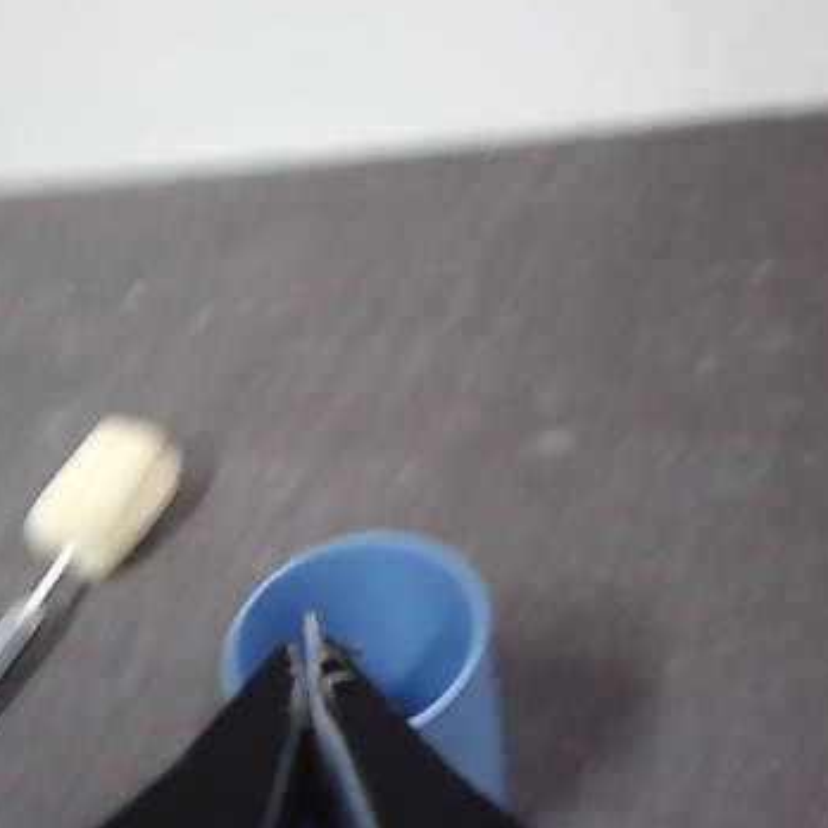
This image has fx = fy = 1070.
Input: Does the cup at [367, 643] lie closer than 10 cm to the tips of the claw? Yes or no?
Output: no
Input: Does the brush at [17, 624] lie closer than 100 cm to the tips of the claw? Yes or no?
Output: yes
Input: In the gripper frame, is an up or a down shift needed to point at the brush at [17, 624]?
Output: down
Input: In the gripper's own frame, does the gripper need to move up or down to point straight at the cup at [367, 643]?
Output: down
